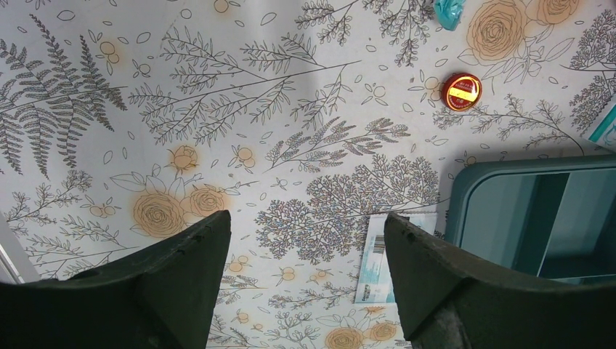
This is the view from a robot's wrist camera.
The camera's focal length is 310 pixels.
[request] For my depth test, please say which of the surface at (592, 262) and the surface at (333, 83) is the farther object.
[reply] the surface at (592, 262)
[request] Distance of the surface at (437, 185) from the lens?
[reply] about 25.2 cm
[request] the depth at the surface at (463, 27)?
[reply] about 20.4 cm
